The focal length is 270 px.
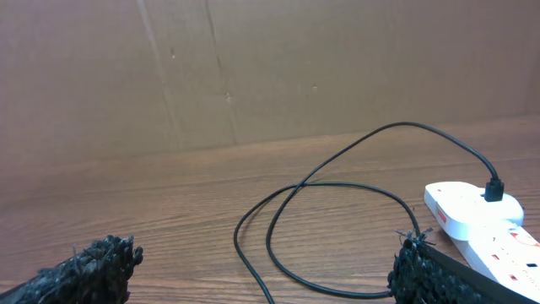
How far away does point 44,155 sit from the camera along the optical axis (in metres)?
0.742

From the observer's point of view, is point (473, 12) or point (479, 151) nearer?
point (479, 151)

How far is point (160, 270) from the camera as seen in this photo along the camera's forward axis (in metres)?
0.339

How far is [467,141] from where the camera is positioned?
49.3 centimetres

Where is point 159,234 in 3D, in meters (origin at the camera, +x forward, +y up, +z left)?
(0.404, -0.124, 0.159)

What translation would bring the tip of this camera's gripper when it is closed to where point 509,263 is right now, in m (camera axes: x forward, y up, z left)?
(0.149, -0.067, -0.217)

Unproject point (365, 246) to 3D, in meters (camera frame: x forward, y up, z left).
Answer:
(0.320, -0.112, -0.115)

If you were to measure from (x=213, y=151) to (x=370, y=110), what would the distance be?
1.206ft

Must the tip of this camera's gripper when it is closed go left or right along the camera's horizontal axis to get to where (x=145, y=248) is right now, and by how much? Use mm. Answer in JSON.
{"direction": "left", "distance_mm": 170}

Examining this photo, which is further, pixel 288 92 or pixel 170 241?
pixel 288 92

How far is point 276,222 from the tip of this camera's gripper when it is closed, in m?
0.297

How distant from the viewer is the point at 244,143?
0.654 meters

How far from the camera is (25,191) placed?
62.9 centimetres

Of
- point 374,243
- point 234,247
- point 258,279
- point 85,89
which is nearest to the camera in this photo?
point 258,279

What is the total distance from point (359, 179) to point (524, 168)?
23.4 cm

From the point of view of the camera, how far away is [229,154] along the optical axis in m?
0.613

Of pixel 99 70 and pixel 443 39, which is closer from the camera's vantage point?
pixel 443 39

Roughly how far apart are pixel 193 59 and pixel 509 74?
636 mm

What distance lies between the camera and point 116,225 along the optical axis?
17.36 inches

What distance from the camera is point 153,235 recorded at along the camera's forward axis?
40.4cm

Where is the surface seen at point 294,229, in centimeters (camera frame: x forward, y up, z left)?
(36.5, -10.5, -3.6)

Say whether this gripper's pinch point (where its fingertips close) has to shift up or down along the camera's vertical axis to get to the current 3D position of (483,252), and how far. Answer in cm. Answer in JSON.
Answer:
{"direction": "down", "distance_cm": 6.2}

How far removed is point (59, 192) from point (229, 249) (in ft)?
1.550

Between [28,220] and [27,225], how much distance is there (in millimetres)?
20

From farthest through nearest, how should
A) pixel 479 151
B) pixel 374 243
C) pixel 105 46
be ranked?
pixel 105 46 > pixel 479 151 > pixel 374 243

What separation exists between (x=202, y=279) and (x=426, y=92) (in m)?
0.544

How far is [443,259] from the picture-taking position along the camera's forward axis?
0.245 ft
